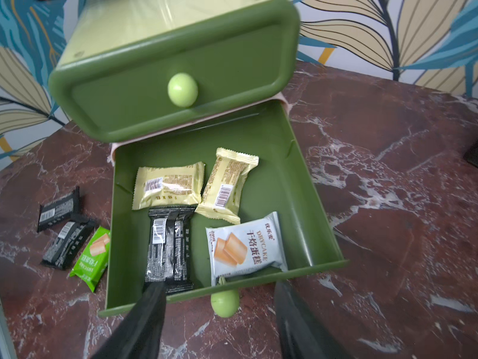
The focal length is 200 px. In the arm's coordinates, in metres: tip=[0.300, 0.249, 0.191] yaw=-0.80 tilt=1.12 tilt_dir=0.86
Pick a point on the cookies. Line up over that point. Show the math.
Cookies: pixel (168, 187)
Where the gripper would land: (244, 321)
Error right in the image: about -0.074 m
Error up in the image: about 0.115 m
Image right, in the arm's axes = (cos(yaw), sin(yaw)) = (cos(-0.80), sin(-0.80)) = (0.697, -0.717)
Image up, in the arm's axes = (-sin(yaw), cos(yaw)) = (0.717, 0.697)
Move = error right * image right + error up * image up = -0.074 * (0.697, -0.717) + 0.115 * (0.717, 0.697) = (0.031, 0.133) m
Target = tip + move = (0.300, 0.249) + (0.031, 0.133) = (0.331, 0.382) m
Distance to move = sqrt(0.031^2 + 0.133^2) = 0.137 m
Lined up before the move (within 0.02 m)? 0.137 >= 0.02, so no
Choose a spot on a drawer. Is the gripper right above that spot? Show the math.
Drawer: pixel (293, 174)
Where the gripper would land: (244, 321)
Error right in the image: about 0.070 m
Error up in the image: about 0.125 m
Image right, in the arm's axes = (cos(yaw), sin(yaw)) = (cos(-0.80), sin(-0.80)) = (0.697, -0.717)
Image up, in the arm's axes = (-sin(yaw), cos(yaw)) = (0.717, 0.697)
Move = error right * image right + error up * image up = 0.070 * (0.697, -0.717) + 0.125 * (0.717, 0.697) = (0.138, 0.037) m
Target = tip + move = (0.300, 0.249) + (0.138, 0.037) = (0.438, 0.286) m
Distance to move = sqrt(0.138^2 + 0.037^2) = 0.143 m
Lined up (within 0.02 m)? 0.143 >= 0.02, so no
